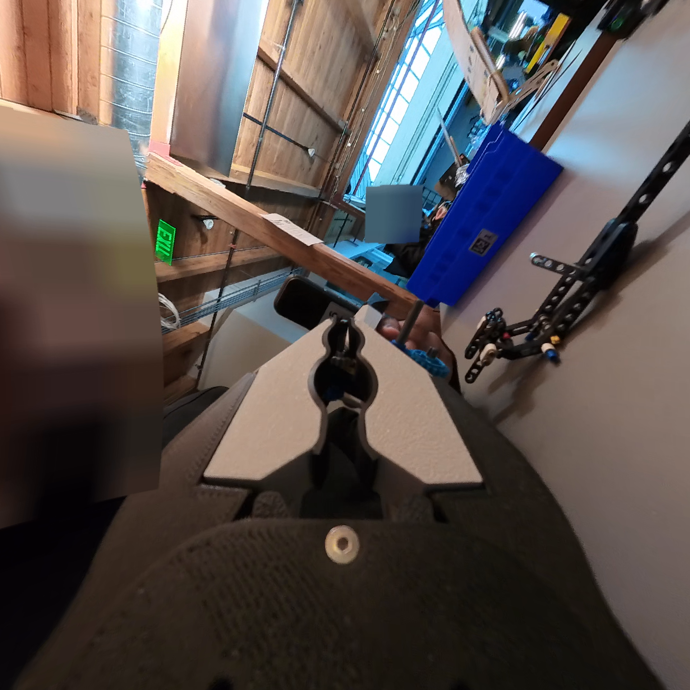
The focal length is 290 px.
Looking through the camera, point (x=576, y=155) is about 38.6 centimeters away.
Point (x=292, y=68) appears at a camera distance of 341.9 centimeters.
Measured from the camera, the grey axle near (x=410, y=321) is 16.6 centimeters away.
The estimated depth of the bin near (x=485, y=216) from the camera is 46.5 centimeters.
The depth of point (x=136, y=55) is 157.4 centimeters.
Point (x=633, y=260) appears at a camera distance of 17.7 centimeters.
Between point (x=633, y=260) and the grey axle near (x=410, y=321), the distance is 14.4 centimeters.
